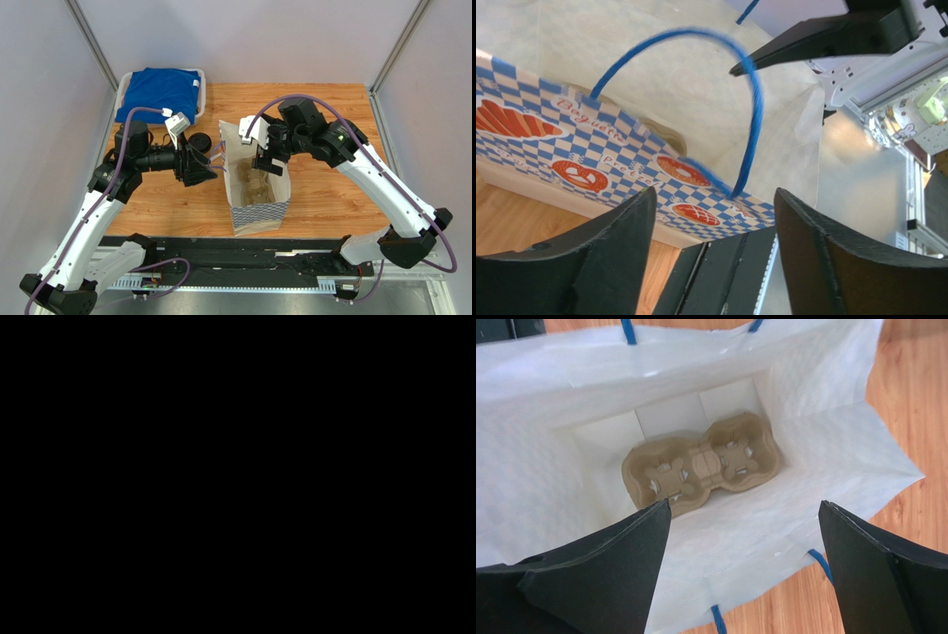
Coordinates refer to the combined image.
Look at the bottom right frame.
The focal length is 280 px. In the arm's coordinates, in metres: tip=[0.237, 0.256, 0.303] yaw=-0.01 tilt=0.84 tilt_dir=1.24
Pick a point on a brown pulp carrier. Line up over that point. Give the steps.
Brown pulp carrier: at (699, 463)
Going straight down, the gripper lands at: (684, 469)
Error right in the image ~ 0.019 m
Error up in the image ~ 0.009 m
Image right, in the arm's axes = (cos(yaw), sin(yaw)) = (cos(-0.01), sin(-0.01)) = (1.000, -0.010)
Image up, in the arm's axes = (-sin(yaw), cos(yaw)) = (0.010, 1.000)
Move = error right * image right + error up * image up = 0.019 * (1.000, -0.010) + 0.009 * (0.010, 1.000) = (0.019, 0.009) m
Goal = tip + move = (0.237, 0.256) + (0.019, 0.009) = (0.256, 0.265) m
Length of the move = sqrt(0.019**2 + 0.009**2) = 0.021 m
Lined up before the move (within 0.02 m)? 0.021 >= 0.02, so no
